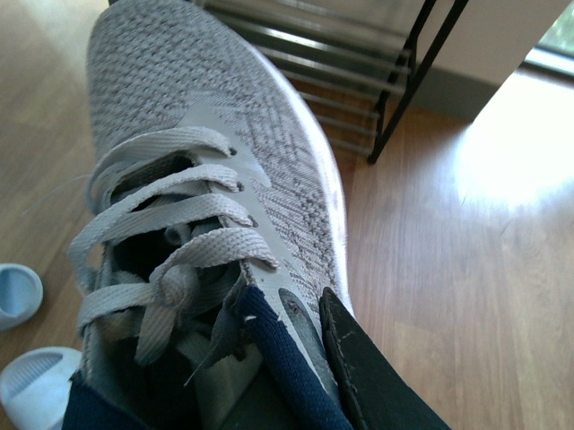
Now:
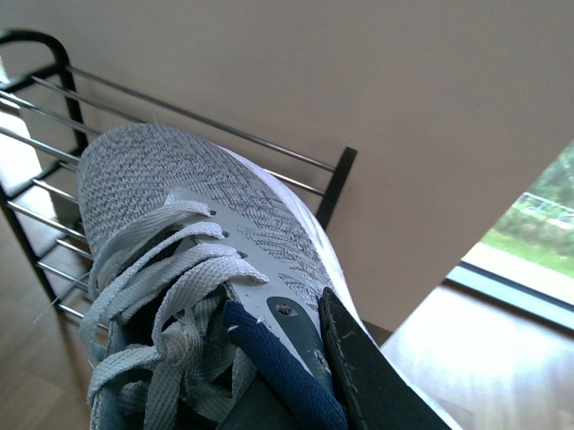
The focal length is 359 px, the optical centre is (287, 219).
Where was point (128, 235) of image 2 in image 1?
moved
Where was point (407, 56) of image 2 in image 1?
out of view
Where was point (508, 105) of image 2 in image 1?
out of view
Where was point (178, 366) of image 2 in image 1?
moved
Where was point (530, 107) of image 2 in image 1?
out of view
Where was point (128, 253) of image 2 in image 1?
moved
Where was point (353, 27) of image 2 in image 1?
out of view
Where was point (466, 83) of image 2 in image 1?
out of view
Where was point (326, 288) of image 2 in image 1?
on the gripper
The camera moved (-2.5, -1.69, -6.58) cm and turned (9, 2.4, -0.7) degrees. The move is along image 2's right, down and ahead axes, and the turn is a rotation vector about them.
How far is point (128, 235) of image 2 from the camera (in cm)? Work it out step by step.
Same point in image 1: it moved, so can't triangulate
Depth ~ 12.5 cm
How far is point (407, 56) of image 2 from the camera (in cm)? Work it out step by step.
Same point in image 1: out of view, so can't triangulate
Depth ~ 42.8 cm
